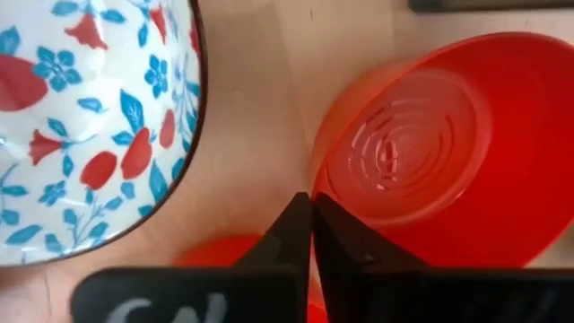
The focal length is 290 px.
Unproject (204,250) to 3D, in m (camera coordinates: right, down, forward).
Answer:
(-0.045, 0.050, 0.162)

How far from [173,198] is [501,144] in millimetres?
165

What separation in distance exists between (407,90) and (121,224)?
0.122 m

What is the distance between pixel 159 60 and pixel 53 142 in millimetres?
54

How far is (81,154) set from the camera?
0.106 metres

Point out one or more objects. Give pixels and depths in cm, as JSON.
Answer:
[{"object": "red bowl", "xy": [421, 161], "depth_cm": 14.6}, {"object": "floral bowl", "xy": [85, 126], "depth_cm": 10.8}]

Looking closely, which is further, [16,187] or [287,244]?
[16,187]

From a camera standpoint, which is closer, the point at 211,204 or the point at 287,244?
the point at 287,244

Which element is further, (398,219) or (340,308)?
(398,219)

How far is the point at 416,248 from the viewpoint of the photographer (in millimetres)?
153

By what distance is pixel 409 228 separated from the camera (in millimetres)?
158

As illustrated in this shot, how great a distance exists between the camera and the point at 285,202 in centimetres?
15.8

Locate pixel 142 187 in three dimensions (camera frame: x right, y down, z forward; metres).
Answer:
(-0.043, 0.008, 0.087)

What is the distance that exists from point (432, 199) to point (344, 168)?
0.057 metres

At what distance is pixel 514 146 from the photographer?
0.137 meters

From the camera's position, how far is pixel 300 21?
11.7 centimetres

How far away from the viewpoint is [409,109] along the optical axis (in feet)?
0.434

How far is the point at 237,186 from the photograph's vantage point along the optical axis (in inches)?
5.88
